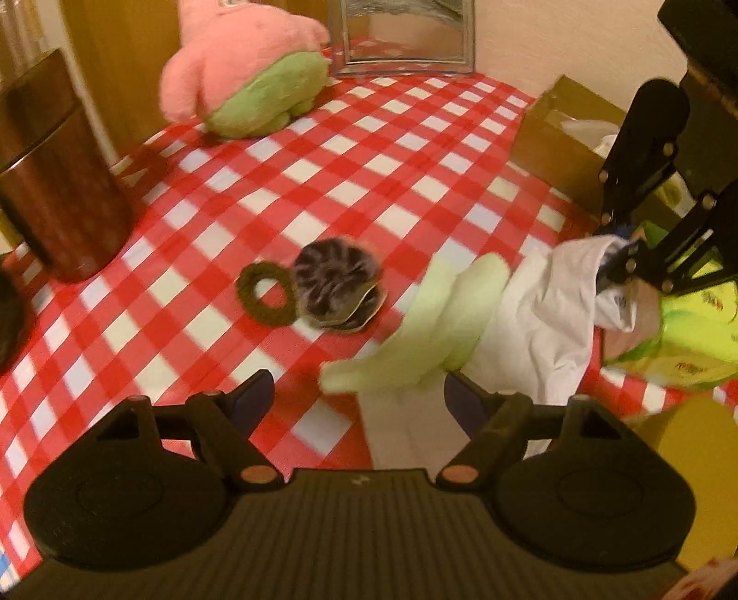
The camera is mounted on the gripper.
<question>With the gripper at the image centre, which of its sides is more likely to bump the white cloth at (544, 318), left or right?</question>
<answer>right</answer>
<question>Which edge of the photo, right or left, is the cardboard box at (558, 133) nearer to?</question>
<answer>right</answer>
